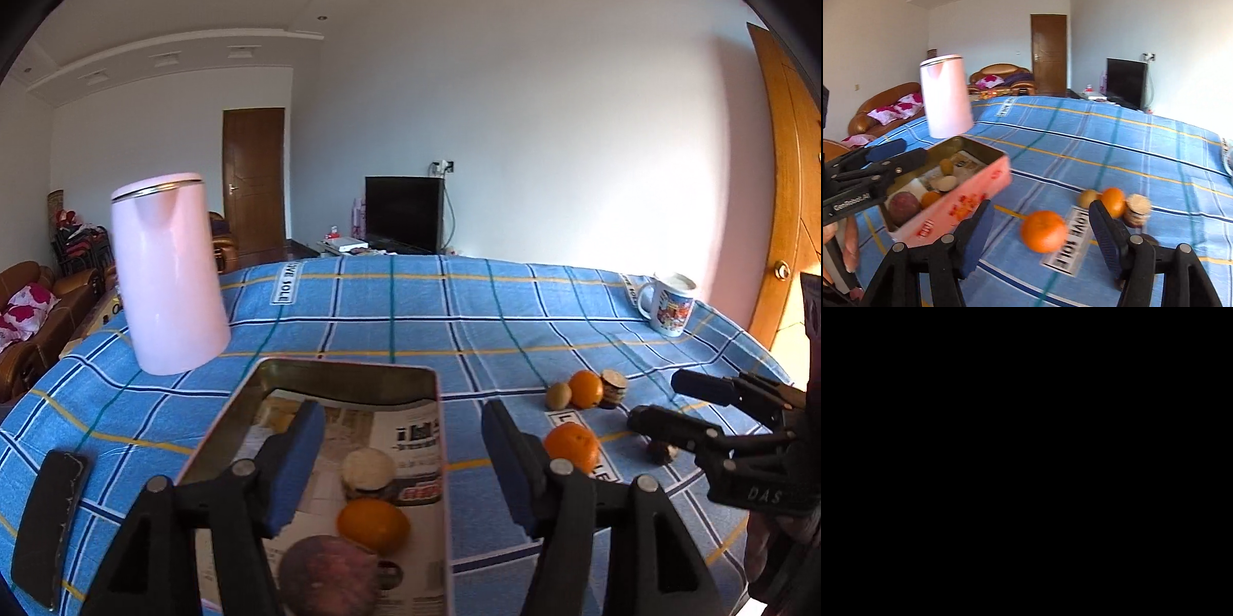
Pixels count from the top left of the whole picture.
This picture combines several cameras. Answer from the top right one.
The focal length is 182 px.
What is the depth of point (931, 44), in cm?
324.1
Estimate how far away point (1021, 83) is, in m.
3.22
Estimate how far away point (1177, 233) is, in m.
0.17
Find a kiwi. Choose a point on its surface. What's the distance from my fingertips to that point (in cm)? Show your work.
Where the fingertips would meet: pixel (1041, 205), depth ≈ 12.9 cm
Kiwi: pixel (1087, 197), depth ≈ 21.9 cm
Ahead = object depth - fingertip depth = 21.9 - 12.9 = 9.0 cm
Right of the fingertips ≈ 5.8 cm
Down from the fingertips ≈ 1.6 cm
Straight-line distance = √(ahead² + right² + down²) = √(9.0² + 5.8² + 1.6²) = 10.8 cm
